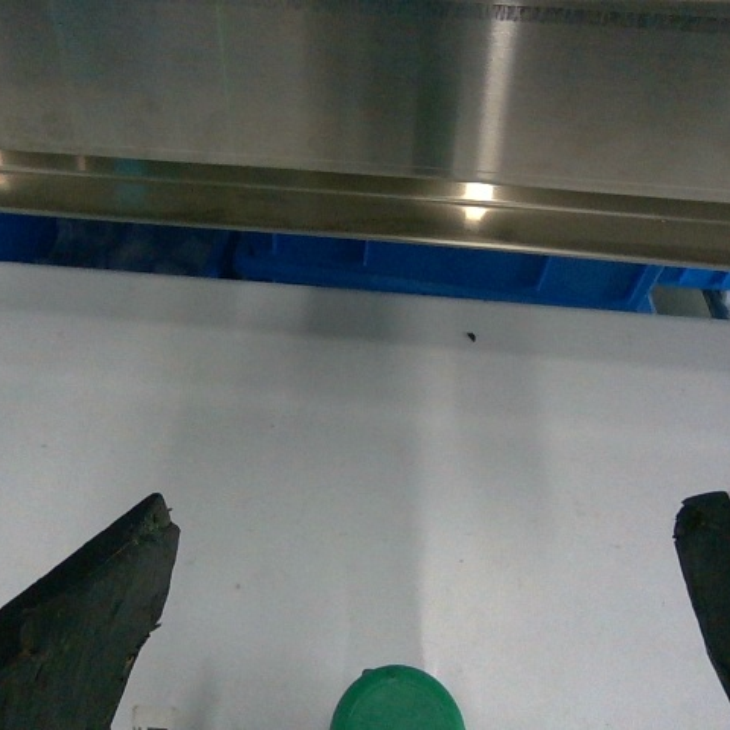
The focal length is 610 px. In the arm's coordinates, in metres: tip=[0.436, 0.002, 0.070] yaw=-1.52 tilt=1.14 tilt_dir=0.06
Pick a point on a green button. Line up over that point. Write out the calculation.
Green button: at (393, 698)
Where the gripper would land: (396, 680)
Gap right in the picture: about -0.003 m
Gap up in the picture: about -0.017 m
Picture right, in the arm's axes = (cos(yaw), sin(yaw)) = (cos(-1.52), sin(-1.52)) = (0.051, -0.999)
Picture up, in the arm's axes = (-sin(yaw), cos(yaw)) = (0.999, 0.051)
Move = gap right * picture right + gap up * picture up = -0.003 * (0.051, -0.999) + (-0.017) * (0.999, 0.051) = (-0.017, 0.002) m
Goal = tip + move = (0.436, 0.002) + (-0.017, 0.002) = (0.419, 0.004) m
Length of the move = sqrt((-0.017)^2 + 0.002^2) = 0.017 m
Lined up already (within 0.02 m)? 0.017 < 0.02, so yes
